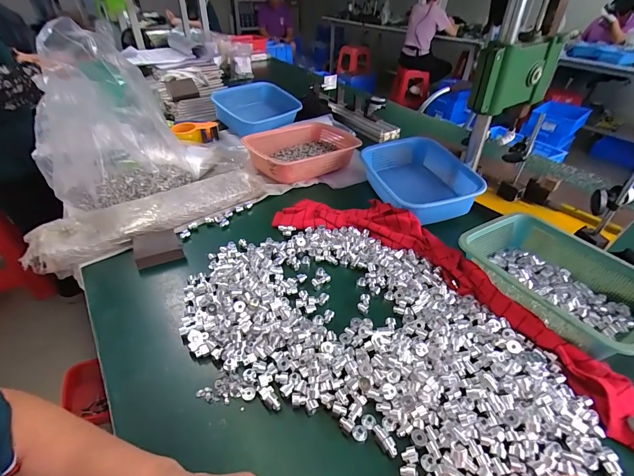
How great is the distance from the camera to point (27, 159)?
88.1 centimetres

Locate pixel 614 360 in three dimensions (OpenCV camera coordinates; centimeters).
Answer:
(46.8, 19.3, 51.3)

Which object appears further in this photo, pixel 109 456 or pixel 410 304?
pixel 410 304

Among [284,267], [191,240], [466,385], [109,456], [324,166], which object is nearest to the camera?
[109,456]

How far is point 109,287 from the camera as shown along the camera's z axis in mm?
548

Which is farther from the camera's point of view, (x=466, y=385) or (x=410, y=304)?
(x=410, y=304)

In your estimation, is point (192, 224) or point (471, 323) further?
point (192, 224)

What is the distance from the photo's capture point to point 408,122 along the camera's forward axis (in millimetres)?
1185

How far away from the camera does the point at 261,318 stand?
47.3 centimetres

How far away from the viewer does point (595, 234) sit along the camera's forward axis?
60.7 centimetres

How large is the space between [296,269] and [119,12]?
1.202 m

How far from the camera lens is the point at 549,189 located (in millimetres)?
724

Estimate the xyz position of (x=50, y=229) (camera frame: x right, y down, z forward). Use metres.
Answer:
(-0.473, -0.015, 0.579)

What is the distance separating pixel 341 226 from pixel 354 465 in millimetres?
418

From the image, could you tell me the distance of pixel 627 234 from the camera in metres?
0.688

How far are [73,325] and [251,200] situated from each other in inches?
45.25

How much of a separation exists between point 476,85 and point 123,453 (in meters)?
0.766

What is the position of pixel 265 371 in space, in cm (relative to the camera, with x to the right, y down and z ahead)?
(-6.7, 17.4, 42.6)

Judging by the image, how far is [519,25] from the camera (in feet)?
1.929

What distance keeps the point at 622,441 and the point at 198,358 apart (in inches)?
20.61

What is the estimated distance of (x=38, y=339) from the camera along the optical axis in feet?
4.311

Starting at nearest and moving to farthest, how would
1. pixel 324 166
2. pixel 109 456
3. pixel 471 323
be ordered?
pixel 109 456 < pixel 471 323 < pixel 324 166

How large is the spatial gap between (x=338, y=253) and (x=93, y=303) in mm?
412
